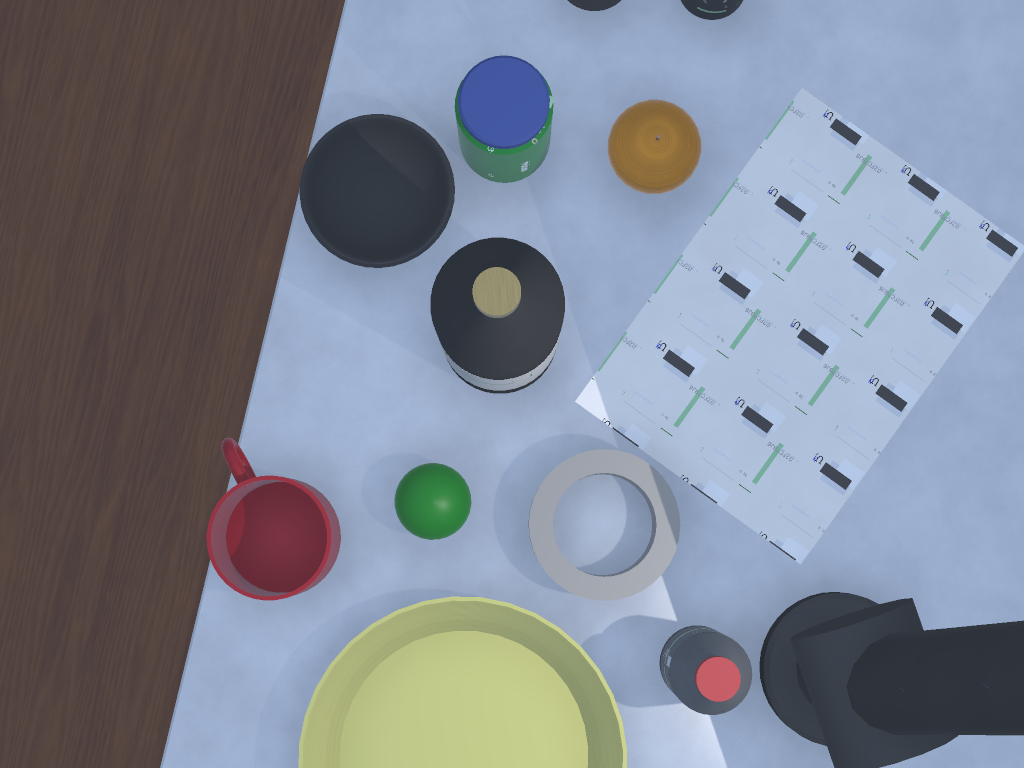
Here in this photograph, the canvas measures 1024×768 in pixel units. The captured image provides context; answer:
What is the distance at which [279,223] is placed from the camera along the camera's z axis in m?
2.490

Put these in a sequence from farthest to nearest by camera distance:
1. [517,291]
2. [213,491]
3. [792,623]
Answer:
[213,491] > [792,623] > [517,291]

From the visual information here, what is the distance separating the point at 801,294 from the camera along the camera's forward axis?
1.619 meters

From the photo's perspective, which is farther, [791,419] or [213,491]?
[213,491]

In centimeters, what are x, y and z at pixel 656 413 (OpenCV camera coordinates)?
(10.9, 2.2, 161.3)

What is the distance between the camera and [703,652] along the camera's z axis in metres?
1.466

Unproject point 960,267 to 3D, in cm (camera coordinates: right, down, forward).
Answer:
(34.1, -8.9, 162.1)

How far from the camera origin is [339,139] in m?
1.605

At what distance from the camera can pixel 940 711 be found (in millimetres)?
1273

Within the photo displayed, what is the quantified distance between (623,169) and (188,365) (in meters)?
1.021

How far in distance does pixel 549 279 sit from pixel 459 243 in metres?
0.261

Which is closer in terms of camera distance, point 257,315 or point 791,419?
point 791,419

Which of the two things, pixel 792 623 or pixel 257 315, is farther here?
pixel 257 315

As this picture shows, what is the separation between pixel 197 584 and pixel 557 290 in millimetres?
1190

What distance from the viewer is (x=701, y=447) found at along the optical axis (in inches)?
63.45

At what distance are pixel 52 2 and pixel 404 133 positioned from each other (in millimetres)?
1043

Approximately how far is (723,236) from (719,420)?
0.140 m

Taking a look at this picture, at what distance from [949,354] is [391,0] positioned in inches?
19.86

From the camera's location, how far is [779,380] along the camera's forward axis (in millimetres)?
1615

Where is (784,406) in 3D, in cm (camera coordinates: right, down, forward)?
(20.6, 1.7, 161.4)

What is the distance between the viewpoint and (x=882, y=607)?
1430mm

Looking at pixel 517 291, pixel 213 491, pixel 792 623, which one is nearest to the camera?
pixel 517 291

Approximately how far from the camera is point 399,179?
1621 mm
